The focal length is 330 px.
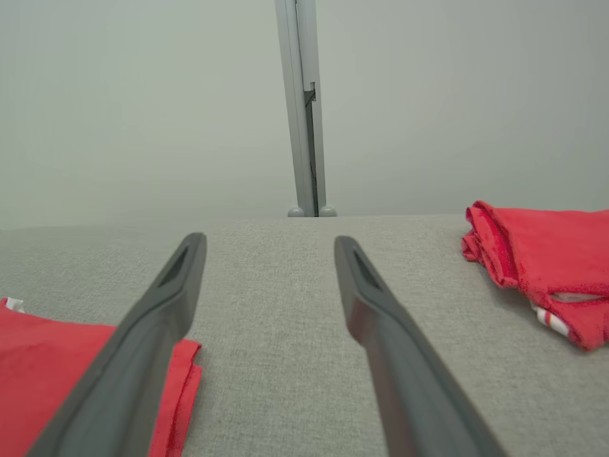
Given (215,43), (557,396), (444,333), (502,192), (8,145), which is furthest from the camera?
(8,145)

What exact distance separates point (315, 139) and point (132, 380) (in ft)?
2.151

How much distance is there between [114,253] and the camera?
384 mm

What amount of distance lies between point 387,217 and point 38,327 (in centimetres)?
37.9

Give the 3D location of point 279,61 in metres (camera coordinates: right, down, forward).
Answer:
(-0.047, -0.318, 0.609)

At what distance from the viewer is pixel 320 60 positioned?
0.601 metres

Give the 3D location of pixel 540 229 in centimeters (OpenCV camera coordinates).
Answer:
(21.4, 0.0, 31.1)

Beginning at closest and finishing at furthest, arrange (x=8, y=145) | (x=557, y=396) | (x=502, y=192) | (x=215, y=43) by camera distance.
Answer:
(x=557, y=396) < (x=215, y=43) < (x=502, y=192) < (x=8, y=145)

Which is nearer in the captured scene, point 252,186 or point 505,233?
point 505,233

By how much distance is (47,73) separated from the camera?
66.6 cm

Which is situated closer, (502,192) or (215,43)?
(215,43)

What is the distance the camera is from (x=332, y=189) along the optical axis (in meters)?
0.727

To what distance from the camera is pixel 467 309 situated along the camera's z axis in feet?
0.863

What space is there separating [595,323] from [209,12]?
2.267 feet

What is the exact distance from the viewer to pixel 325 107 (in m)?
0.643

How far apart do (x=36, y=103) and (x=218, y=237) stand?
682 mm

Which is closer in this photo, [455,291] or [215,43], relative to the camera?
[455,291]

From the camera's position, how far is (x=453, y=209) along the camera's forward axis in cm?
71.0

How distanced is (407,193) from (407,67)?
0.247 metres

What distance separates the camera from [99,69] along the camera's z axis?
2.134ft

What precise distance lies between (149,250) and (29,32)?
2.132 feet

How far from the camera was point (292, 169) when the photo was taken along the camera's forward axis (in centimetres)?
71.3

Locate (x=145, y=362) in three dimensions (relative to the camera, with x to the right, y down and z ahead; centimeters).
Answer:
(-3.2, 2.7, 6.3)
